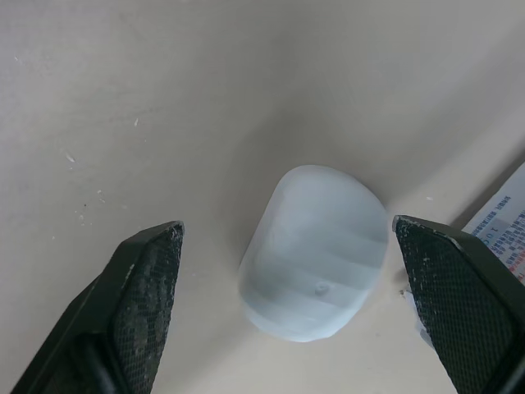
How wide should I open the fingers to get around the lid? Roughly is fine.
4cm.
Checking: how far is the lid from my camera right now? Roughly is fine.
9cm.
